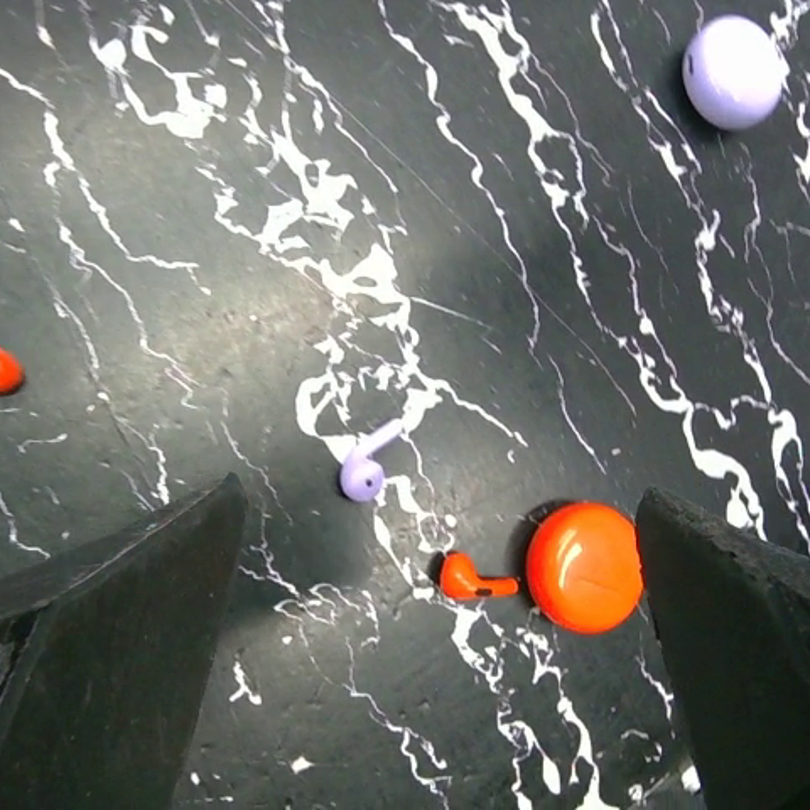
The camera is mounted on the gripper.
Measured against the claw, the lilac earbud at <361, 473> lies left.
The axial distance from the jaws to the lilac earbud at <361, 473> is 0.049 m.
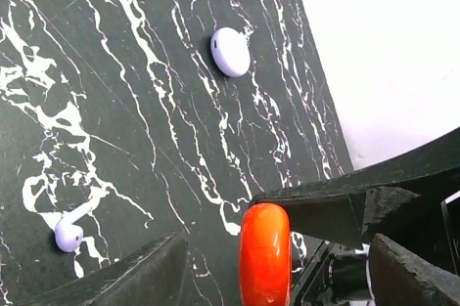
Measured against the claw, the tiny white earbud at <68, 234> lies left.
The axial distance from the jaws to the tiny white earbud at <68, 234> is 0.039 m.
